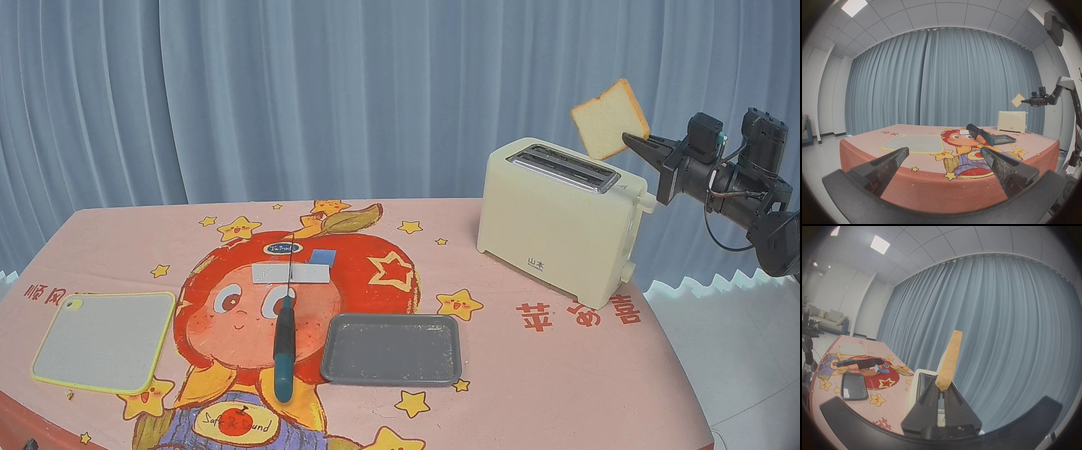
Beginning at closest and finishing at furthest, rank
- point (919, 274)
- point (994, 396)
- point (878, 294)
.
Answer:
point (994, 396)
point (919, 274)
point (878, 294)

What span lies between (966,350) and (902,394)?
2.370ft

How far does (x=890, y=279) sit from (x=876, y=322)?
6.543 ft

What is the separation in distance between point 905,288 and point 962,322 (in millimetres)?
2361

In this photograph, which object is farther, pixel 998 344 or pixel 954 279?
pixel 954 279

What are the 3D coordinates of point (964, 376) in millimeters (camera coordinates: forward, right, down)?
(785, 258, 437)

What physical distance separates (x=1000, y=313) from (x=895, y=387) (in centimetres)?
108.4

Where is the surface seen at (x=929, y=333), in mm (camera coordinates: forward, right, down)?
(1135, -188, -63)

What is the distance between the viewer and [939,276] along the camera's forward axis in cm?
127.6

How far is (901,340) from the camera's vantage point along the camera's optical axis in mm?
1545

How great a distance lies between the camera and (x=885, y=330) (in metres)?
2.265

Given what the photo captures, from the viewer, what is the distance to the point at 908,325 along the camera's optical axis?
1.471 metres

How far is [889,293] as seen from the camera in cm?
284.6

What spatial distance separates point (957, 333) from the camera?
98 mm

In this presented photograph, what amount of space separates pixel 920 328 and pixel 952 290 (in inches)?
31.18

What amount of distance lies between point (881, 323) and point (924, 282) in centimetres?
265.3

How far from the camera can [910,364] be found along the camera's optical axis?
47.38 inches

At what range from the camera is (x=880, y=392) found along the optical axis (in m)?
0.215

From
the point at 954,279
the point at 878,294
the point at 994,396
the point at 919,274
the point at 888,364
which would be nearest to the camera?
the point at 888,364

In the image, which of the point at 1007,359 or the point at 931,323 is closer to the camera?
the point at 1007,359

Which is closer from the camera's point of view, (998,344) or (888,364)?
(888,364)

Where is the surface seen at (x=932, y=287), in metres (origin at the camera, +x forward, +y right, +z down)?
(1.284, -0.182, -0.960)

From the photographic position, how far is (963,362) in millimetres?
810
